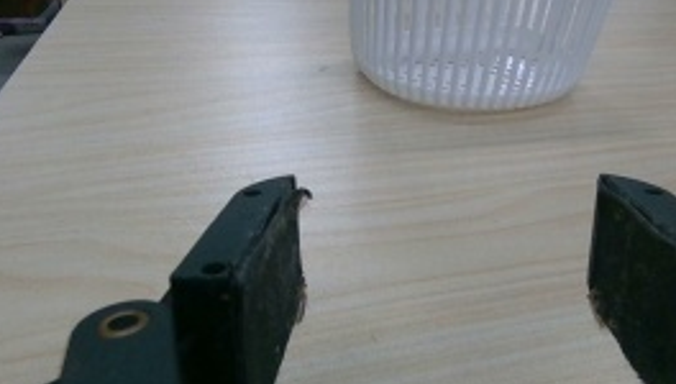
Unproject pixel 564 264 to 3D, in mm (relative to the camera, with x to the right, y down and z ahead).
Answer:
(78, 25, 183)

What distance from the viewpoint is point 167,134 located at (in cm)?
24.8

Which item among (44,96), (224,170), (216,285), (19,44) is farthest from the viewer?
(19,44)

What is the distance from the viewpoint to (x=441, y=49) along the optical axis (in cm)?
25.1

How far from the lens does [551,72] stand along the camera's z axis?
0.863ft

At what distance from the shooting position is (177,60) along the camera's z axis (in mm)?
312

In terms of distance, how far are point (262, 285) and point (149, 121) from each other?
197 mm

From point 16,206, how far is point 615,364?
202 mm

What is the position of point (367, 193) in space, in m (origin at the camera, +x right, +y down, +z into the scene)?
(0.012, 0.000, 0.215)

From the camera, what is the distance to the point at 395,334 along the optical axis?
16.0cm

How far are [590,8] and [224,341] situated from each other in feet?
0.81

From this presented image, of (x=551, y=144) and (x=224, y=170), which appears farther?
(x=551, y=144)

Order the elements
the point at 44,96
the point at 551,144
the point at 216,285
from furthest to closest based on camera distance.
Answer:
the point at 44,96
the point at 551,144
the point at 216,285

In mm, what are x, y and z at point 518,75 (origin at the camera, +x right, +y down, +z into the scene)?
(86, -56, 256)

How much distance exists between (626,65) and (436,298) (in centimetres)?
24.3

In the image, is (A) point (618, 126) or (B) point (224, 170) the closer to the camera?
(B) point (224, 170)

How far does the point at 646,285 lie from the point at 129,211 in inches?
6.79

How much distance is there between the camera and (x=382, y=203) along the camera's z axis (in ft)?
0.69

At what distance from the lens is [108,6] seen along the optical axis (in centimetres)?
38.0

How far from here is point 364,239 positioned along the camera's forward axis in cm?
19.4

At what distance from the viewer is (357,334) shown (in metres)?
0.16

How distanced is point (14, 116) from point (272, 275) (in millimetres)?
223

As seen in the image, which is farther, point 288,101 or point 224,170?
point 288,101
